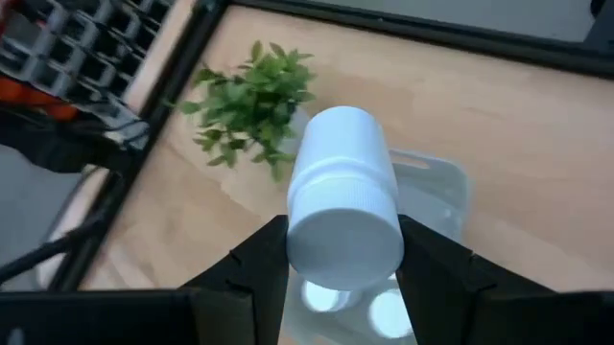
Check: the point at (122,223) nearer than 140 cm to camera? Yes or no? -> Yes.
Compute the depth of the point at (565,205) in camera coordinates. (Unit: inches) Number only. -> 10.8
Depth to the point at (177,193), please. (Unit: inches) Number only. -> 21.0
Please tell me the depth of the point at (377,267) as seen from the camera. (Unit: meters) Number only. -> 0.092
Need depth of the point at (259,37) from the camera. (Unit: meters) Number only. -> 0.532
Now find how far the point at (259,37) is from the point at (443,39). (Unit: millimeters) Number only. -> 306
